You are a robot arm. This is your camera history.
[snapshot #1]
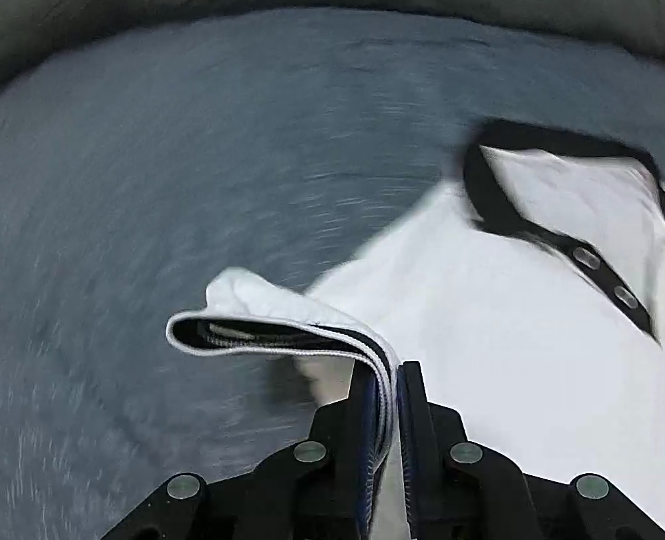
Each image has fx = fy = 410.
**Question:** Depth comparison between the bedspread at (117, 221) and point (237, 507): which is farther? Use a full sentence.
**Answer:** Out of the bedspread at (117, 221) and point (237, 507), the one further from the camera is the bedspread at (117, 221).

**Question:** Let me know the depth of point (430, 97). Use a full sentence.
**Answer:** Relative to the camera, point (430, 97) sits at a depth of 388 mm.

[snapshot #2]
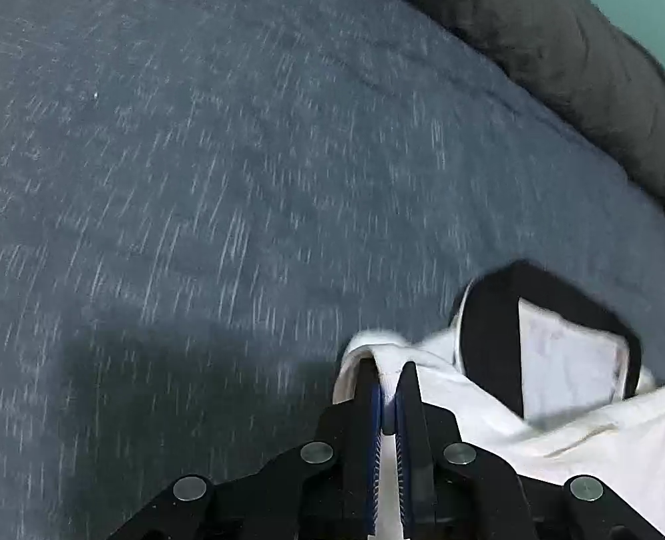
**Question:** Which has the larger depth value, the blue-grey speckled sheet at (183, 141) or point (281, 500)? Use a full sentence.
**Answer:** In terms of distance to the camera, between the blue-grey speckled sheet at (183, 141) and point (281, 500) the larger belongs to the blue-grey speckled sheet at (183, 141).

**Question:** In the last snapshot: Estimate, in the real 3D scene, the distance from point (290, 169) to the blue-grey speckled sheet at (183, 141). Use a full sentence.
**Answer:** The blue-grey speckled sheet at (183, 141) lies at a distance from point (290, 169) of about 65 mm.

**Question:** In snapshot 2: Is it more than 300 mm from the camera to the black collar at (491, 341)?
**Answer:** no

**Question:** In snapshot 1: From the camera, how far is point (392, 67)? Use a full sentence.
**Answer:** The distance from the camera to point (392, 67) is 423 mm.

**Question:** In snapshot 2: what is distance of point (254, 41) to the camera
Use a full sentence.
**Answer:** Point (254, 41) appears at a camera distance of 264 mm.

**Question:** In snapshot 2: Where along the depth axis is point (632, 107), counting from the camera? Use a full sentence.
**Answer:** The range from the camera to point (632, 107) is 528 mm.

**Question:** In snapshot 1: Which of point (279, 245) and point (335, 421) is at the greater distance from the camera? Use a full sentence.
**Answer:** Comparing point (279, 245) with point (335, 421), the object at greater depth is point (279, 245).

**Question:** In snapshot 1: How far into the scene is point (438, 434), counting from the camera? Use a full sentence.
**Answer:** Along the camera's viewing axis, point (438, 434) is 88 mm out.

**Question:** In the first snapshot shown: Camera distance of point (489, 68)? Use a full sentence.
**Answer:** Point (489, 68) lies at roughly 447 mm from the camera.

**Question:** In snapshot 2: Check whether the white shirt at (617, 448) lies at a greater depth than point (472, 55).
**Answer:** no

